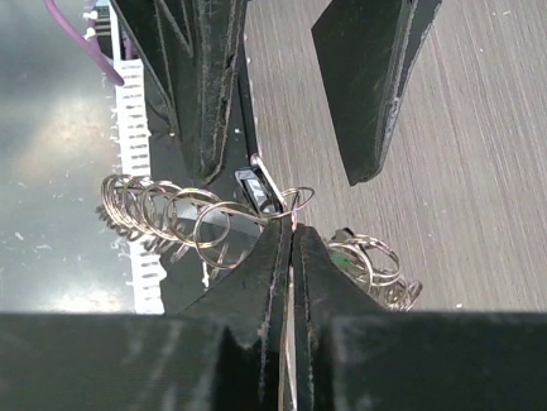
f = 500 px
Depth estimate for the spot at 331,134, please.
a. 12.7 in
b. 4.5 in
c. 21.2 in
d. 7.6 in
c
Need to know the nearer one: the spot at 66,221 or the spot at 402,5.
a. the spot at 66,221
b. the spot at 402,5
b
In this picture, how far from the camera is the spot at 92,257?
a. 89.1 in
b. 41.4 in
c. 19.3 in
c
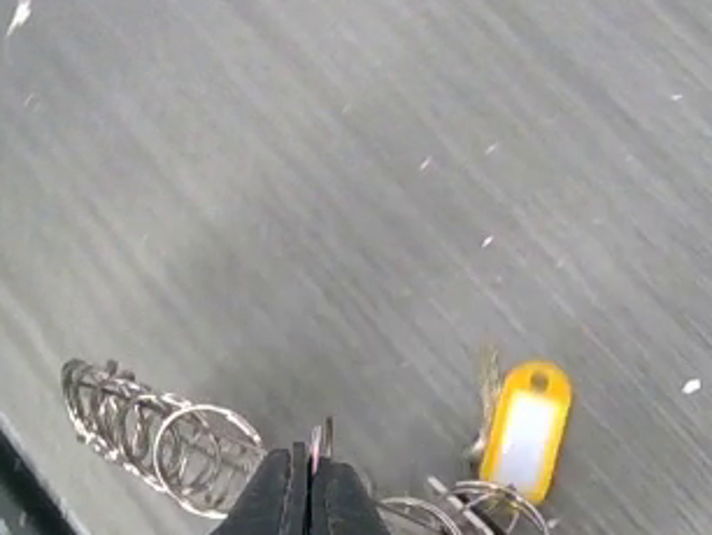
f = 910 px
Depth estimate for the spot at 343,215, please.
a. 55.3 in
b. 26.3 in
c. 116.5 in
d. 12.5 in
d
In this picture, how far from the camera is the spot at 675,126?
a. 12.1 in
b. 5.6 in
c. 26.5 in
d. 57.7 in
a
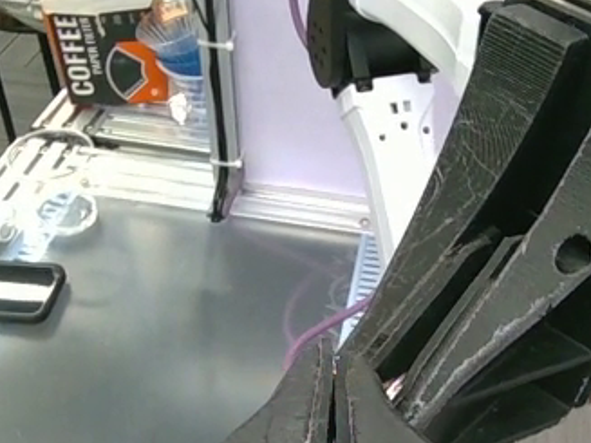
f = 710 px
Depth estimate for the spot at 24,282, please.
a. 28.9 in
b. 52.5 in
a
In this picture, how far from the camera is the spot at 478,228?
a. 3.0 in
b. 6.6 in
b
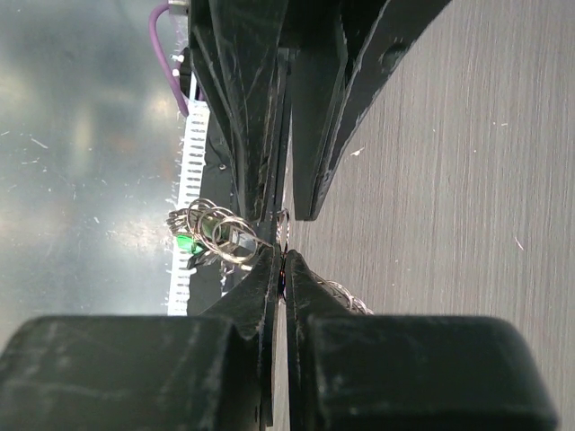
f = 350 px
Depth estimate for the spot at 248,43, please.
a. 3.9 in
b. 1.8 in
a
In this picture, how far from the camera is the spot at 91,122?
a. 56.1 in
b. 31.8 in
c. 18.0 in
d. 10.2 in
c
